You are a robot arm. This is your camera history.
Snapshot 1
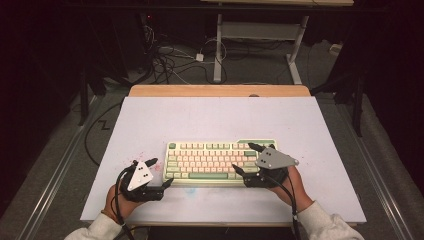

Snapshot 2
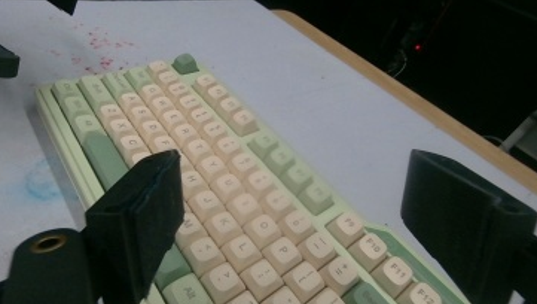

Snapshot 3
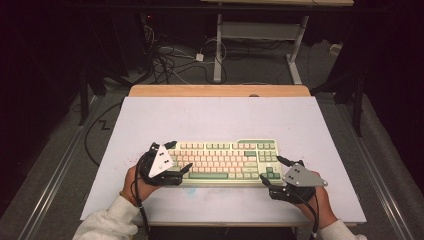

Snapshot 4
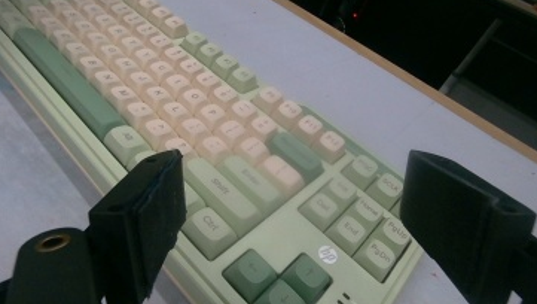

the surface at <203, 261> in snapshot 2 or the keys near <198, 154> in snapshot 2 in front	surface at <203, 261> in snapshot 2
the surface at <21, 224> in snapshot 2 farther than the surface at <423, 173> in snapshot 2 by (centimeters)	9.7
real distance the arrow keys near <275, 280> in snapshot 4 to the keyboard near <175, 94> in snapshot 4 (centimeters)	14.1
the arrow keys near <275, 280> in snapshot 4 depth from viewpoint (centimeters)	14.4
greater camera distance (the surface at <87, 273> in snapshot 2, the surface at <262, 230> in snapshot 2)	surface at <262, 230> in snapshot 2
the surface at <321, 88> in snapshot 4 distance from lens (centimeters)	35.0
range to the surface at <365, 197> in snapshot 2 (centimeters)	27.9
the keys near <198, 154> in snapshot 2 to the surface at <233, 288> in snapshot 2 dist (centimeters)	9.7
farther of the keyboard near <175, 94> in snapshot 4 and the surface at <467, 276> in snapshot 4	keyboard near <175, 94> in snapshot 4
